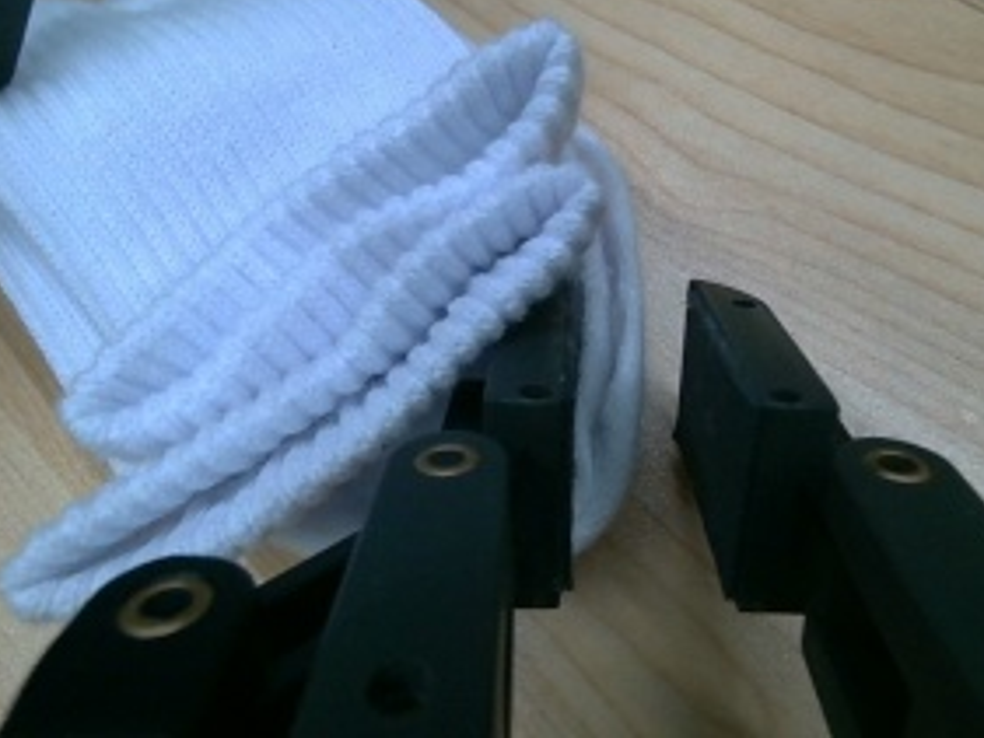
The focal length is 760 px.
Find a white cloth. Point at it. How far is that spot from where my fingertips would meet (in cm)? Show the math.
Where the fingertips would meet: at (626, 362), depth ≈ 11.2 cm
White cloth: at (334, 253), depth ≈ 9.6 cm
Forward = object depth - fingertip depth = 9.6 - 11.2 = -1.6 cm
Right of the fingertips ≈ -3.8 cm
Down from the fingertips ≈ -1.5 cm
Distance = √(forward² + right² + down²) = √((-1.6)² + (-3.8)² + (-1.5)²) = 4.4 cm
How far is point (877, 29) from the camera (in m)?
0.146
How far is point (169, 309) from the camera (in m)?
0.088
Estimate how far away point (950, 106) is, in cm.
13.6
